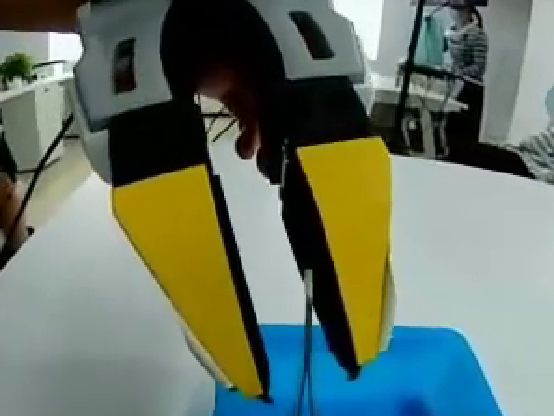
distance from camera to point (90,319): 0.250m
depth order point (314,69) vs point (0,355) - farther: point (0,355)
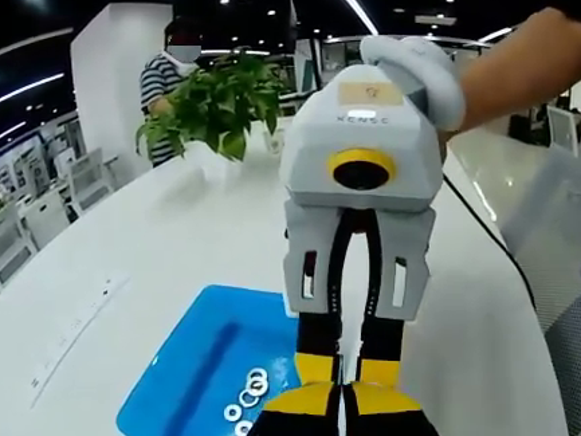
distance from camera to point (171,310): 0.325m
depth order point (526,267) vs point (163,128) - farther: point (163,128)
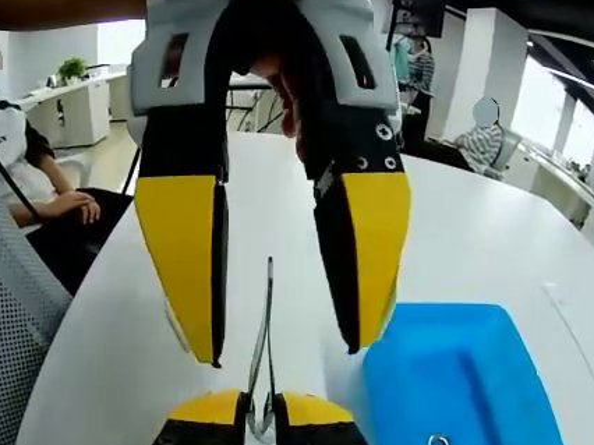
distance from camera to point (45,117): 2.310m
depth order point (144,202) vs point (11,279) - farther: point (11,279)
